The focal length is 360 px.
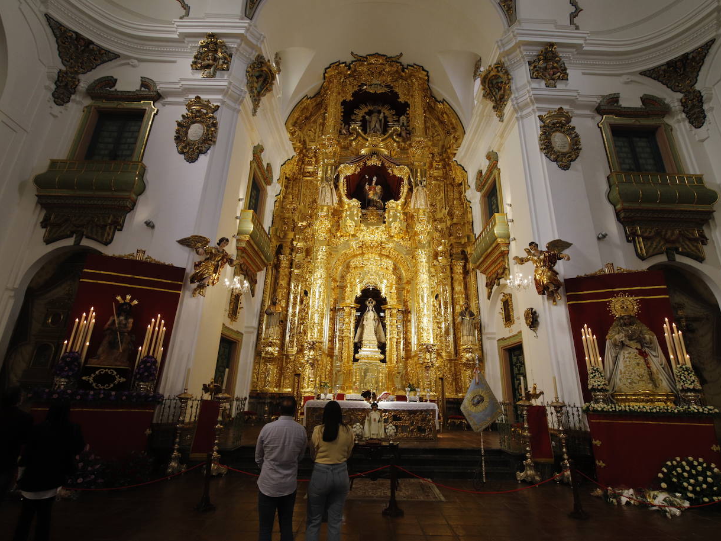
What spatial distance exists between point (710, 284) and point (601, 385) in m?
5.03

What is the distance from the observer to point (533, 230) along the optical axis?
8840mm

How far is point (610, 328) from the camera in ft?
23.6

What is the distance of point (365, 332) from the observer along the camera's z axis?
13718mm

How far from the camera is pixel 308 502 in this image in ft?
9.85

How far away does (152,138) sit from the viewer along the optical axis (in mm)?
9828

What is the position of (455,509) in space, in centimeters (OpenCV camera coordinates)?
(130, 325, 491)

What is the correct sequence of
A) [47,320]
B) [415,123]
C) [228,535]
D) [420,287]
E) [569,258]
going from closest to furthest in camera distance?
[228,535]
[569,258]
[47,320]
[420,287]
[415,123]

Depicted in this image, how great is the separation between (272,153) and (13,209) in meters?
7.79

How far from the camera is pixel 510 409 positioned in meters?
9.91

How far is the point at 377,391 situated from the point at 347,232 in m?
6.30

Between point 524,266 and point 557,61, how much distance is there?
235 inches

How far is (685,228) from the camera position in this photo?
8821 mm

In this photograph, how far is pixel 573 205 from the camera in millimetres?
8744

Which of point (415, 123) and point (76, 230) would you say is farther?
point (415, 123)

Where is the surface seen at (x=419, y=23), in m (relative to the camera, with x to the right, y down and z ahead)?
(2.38, -9.96, 14.63)

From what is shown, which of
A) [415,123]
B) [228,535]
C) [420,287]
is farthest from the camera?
[415,123]

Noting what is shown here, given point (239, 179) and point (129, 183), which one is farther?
point (239, 179)

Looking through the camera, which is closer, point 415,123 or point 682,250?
point 682,250

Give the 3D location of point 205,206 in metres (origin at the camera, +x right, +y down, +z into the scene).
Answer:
(-3.78, -1.56, 8.94)

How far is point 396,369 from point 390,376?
1.26ft

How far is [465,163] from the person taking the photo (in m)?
14.8

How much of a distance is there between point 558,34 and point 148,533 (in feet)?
46.0
